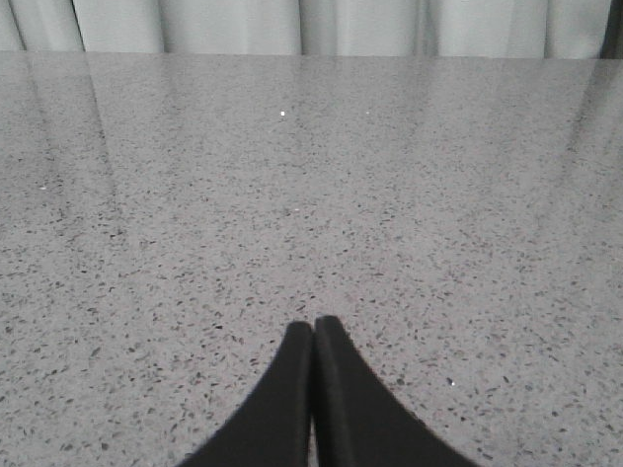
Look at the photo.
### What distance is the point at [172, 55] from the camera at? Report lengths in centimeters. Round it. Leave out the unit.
57

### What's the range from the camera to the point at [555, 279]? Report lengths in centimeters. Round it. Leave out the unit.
23

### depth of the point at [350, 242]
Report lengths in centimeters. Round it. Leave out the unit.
25

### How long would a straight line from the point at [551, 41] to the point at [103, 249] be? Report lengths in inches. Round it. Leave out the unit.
21

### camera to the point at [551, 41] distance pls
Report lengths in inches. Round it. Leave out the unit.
22

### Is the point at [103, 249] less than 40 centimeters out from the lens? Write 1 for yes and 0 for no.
1

